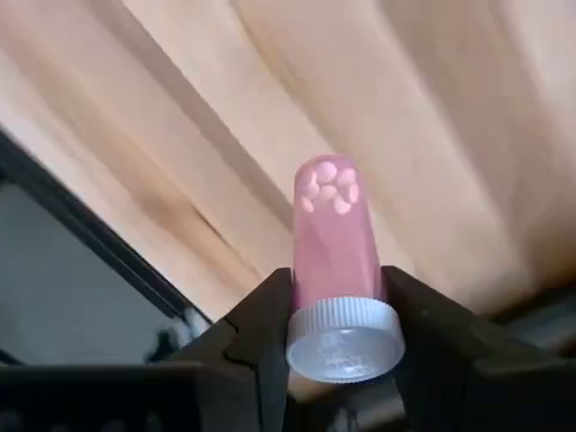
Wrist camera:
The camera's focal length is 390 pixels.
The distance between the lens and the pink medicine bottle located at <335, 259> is 8.9 cm.
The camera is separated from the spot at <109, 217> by 22.6 cm.
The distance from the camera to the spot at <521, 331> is 22.2 cm.
